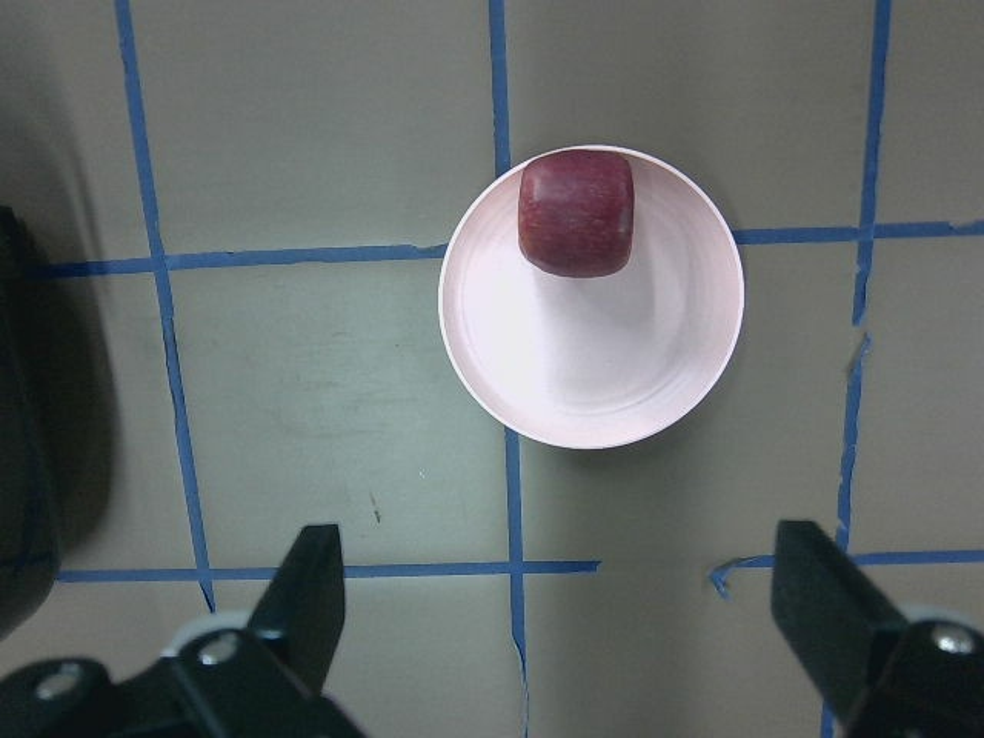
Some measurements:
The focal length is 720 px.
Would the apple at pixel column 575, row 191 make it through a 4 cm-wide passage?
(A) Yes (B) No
B
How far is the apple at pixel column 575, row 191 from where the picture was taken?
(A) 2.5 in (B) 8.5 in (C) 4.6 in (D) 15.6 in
D
